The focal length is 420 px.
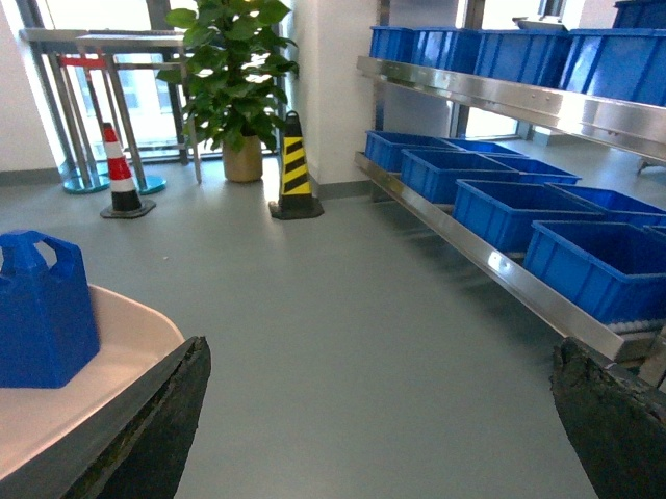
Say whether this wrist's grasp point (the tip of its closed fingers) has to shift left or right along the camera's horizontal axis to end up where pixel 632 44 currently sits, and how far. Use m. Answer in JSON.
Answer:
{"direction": "right", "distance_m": 0.673}

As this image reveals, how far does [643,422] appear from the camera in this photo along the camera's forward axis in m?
0.070

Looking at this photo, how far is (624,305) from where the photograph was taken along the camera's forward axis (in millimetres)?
1124

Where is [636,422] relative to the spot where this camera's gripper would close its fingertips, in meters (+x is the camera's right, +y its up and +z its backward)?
(0.042, -0.005, 0.030)

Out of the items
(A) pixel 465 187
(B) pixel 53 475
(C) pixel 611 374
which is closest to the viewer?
(B) pixel 53 475

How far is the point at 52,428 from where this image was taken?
8.72 inches

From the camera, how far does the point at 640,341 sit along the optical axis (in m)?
1.085

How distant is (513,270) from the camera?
1389 mm

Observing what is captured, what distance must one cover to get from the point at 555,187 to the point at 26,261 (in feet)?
6.313

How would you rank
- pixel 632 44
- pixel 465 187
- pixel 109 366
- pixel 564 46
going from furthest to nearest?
1. pixel 465 187
2. pixel 564 46
3. pixel 632 44
4. pixel 109 366

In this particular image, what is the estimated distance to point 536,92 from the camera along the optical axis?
1191 millimetres

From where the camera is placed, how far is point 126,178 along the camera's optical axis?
2494 mm

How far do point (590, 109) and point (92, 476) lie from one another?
1.248m

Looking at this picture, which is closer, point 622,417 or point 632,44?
point 622,417

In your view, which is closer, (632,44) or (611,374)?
(611,374)

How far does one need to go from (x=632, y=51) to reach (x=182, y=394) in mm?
1242

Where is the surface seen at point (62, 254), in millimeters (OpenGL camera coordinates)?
(-170, 3, -258)

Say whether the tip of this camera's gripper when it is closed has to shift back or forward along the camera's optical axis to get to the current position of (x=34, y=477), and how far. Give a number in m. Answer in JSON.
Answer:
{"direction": "back", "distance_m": 0.039}

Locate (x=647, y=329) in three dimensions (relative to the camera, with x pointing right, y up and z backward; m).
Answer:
(0.847, -0.192, -1.135)

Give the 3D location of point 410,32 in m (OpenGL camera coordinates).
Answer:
(0.327, 1.022, -1.875)

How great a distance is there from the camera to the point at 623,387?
0.085 meters

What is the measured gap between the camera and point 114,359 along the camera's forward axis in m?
0.269

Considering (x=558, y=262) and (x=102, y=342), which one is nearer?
(x=102, y=342)

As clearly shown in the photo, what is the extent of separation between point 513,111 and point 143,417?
1430 millimetres

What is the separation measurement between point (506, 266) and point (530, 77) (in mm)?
601

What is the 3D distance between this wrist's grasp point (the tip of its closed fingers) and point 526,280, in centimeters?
137.6

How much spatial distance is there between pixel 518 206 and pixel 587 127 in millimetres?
799
